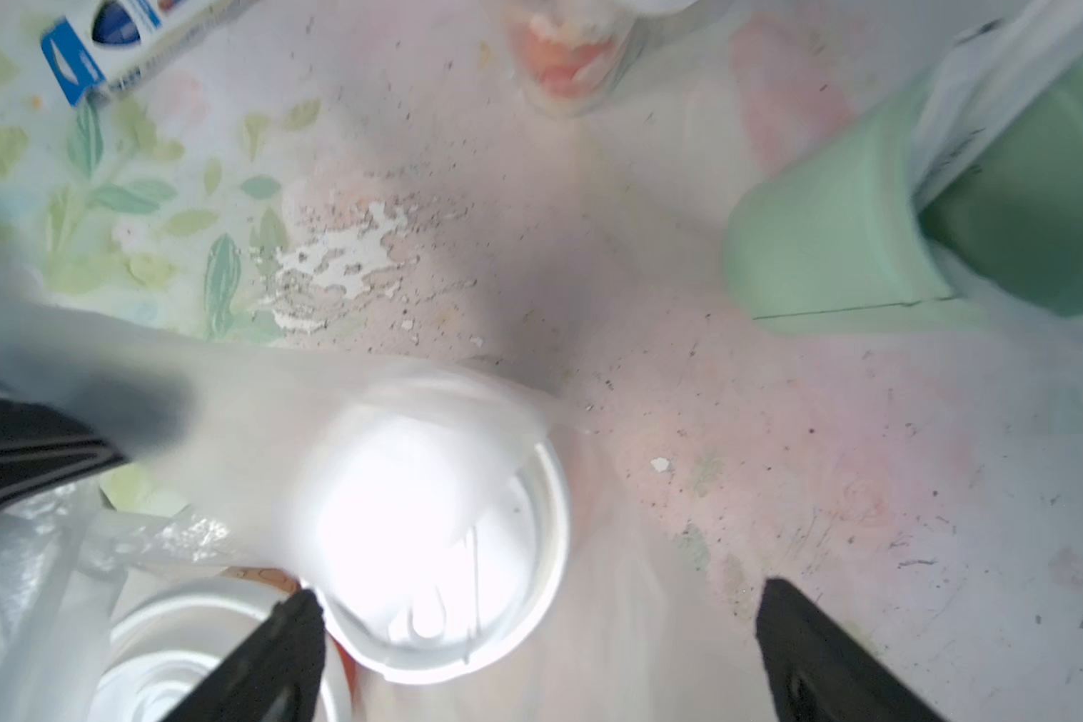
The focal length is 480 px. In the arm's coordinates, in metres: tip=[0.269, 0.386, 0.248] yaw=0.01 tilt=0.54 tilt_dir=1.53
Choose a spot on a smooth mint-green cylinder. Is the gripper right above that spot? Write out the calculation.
Smooth mint-green cylinder: at (1053, 214)
Where the gripper would land: (520, 437)
Error right in the image ≈ 0.242 m
Error up in the image ≈ 0.113 m
Image right, in the arm's axes = (cos(yaw), sin(yaw)) = (cos(0.01), sin(0.01)) = (1.000, 0.010)
Image up, in the arm's axes = (-sin(yaw), cos(yaw)) = (-0.010, 1.000)
Move = error right × image right + error up × image up = 0.242 × (1.000, 0.010) + 0.113 × (-0.010, 1.000) = (0.241, 0.115) m
Target = tip + move = (0.269, 0.386) + (0.241, 0.115) = (0.510, 0.501) m
Length of the move = √(0.241² + 0.115²) = 0.267 m
Lined up (within 0.02 m)? 0.267 ≥ 0.02, so no
